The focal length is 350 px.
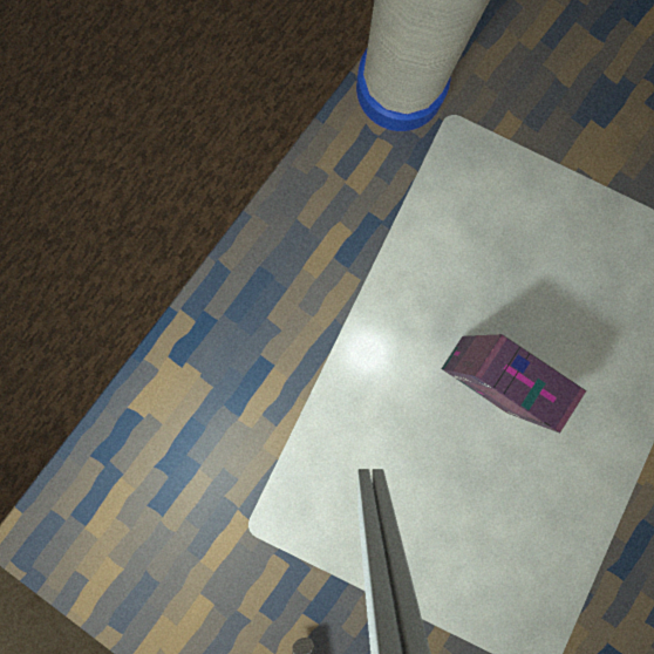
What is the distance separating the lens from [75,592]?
13.07 inches

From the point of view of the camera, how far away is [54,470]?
0.34m

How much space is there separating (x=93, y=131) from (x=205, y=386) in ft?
4.72

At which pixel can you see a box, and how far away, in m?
(515, 380), 0.268 m

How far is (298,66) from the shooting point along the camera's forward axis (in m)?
1.32

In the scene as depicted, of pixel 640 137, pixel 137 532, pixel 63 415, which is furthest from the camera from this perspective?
pixel 63 415

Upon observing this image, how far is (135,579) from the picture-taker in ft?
1.09

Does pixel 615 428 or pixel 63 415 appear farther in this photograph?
pixel 63 415

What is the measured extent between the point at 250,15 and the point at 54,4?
73.2 cm

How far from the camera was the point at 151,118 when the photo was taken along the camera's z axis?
1.30m

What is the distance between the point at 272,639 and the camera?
1.092 feet

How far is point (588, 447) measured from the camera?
34.5cm

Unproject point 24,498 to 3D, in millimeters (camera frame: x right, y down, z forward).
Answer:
(-288, 163, 335)

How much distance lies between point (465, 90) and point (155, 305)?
1.20 meters

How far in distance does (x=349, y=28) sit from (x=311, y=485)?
1624mm

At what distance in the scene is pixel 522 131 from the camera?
14.13 inches

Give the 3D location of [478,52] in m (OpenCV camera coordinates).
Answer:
(0.156, -0.282, 0.362)

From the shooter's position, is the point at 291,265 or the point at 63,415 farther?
the point at 63,415
